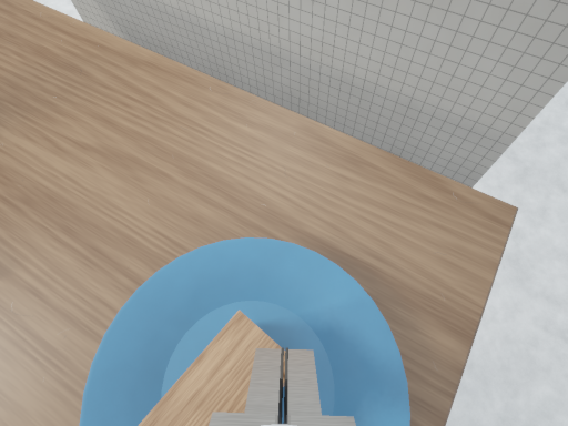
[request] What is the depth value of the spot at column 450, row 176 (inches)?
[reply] 22 inches
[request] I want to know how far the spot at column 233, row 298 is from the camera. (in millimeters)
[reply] 257 millimeters
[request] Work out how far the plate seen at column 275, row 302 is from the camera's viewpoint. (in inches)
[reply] 10 inches
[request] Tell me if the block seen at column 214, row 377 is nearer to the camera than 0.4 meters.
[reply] Yes
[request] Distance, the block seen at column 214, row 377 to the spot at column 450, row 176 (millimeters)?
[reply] 518 millimeters
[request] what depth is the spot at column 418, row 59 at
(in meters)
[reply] 0.44 meters
